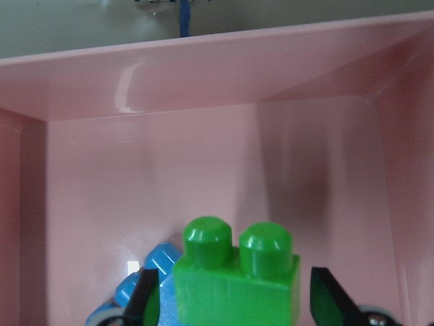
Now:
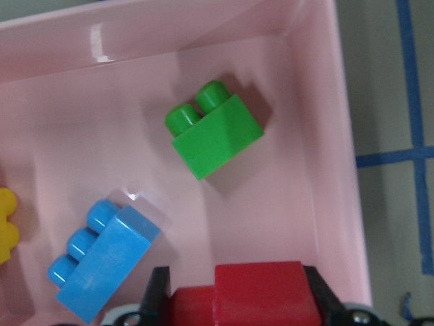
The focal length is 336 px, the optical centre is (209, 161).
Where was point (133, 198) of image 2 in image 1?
hidden
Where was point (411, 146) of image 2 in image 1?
out of view
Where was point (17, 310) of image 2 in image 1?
out of view
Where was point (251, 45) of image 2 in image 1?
[335, 104]
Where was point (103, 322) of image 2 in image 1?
out of view
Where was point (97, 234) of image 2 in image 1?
hidden
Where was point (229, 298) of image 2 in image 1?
out of view
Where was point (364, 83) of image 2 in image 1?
out of view
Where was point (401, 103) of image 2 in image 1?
out of view
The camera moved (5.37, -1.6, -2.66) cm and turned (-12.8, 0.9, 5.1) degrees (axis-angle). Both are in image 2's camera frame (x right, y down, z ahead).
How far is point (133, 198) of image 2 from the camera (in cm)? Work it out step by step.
Same point in image 1: hidden, so can't triangulate
Depth ≈ 30.1 cm
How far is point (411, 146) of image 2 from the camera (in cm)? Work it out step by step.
Same point in image 1: out of view, so can't triangulate
Depth ≈ 27.5 cm
